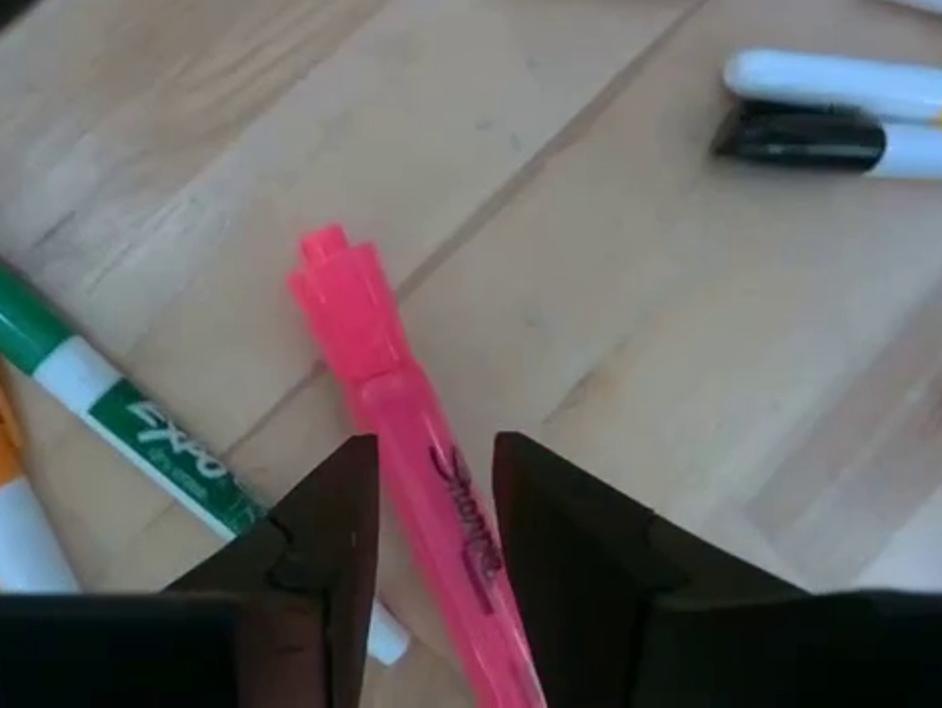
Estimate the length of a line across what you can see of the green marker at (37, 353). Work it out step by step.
True span ≈ 1.1 cm
Edges: (23, 370), (64, 324)
Span in pixels = √((64 - 23)² + (370 - 324)²) = 62 px
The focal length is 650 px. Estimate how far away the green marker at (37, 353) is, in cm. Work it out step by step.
Distance = focal length × true span / span in pixels = 650 × 1.1 / 62 = 11.5 cm
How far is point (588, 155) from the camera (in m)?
0.143
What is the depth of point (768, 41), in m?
0.149
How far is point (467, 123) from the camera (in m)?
0.137
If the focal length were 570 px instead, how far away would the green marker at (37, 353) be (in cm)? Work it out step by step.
Distance = focal length × true span / span in pixels = 570 × 1.1 / 62 = 10.1 cm
